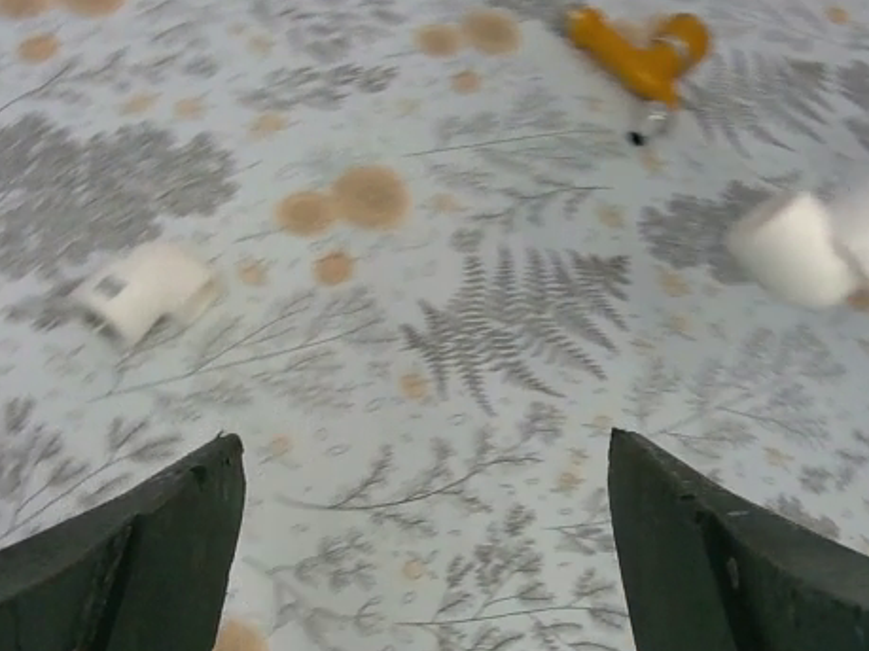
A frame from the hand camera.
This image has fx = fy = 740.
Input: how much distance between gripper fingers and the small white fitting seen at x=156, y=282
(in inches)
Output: 9.8 in.
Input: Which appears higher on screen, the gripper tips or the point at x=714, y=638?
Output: The gripper tips.
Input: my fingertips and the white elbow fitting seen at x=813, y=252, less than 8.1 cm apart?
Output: No.
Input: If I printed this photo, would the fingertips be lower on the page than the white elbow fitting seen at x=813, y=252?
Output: Yes.
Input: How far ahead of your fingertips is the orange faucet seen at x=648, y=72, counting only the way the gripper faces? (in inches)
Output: 15.5 in.
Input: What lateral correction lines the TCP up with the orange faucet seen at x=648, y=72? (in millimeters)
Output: Right 149 mm.
